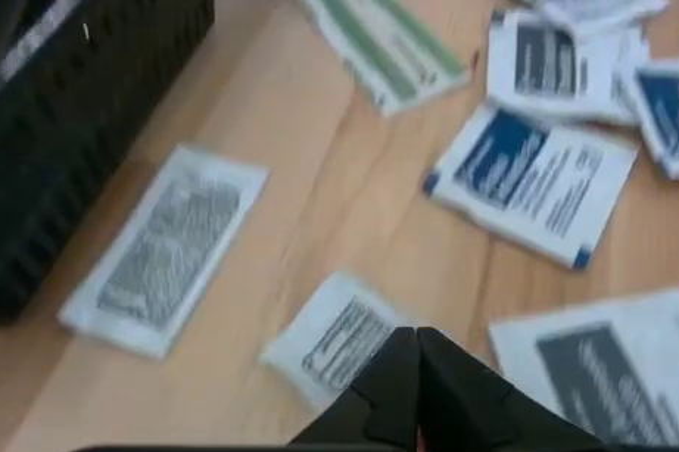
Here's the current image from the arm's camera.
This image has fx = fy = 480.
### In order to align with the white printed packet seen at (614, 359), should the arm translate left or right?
Right, I think.

